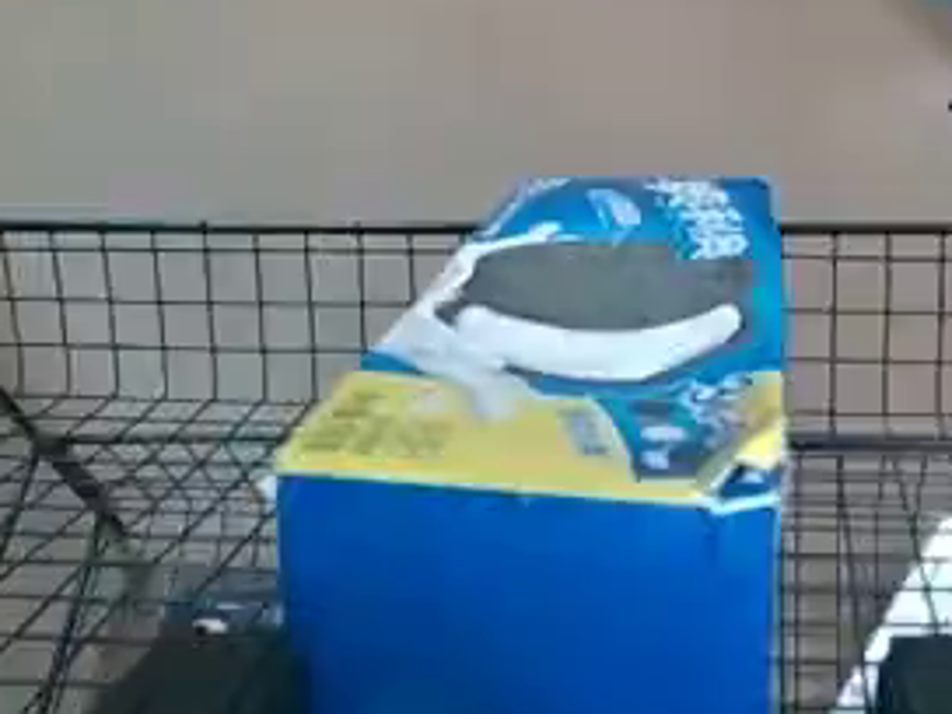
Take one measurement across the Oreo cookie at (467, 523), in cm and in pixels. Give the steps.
Real size ≈ 5.6 cm
Opposite edges: (274, 514), (777, 538)
Size in pixels = √((777 − 274)² + (538 − 514)²) = 504 px
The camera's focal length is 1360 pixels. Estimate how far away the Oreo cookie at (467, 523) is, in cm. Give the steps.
Distance from the camera = focal length × real size ÷ size in pixels = 1360 × 5.6 ÷ 504 = 15.1 cm
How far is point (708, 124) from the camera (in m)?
0.564
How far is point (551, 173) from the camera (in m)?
0.552
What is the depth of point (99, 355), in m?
0.505
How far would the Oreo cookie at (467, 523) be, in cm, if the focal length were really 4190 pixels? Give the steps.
Distance from the camera = focal length × real size ÷ size in pixels = 4190 × 5.6 ÷ 504 = 46.6 cm
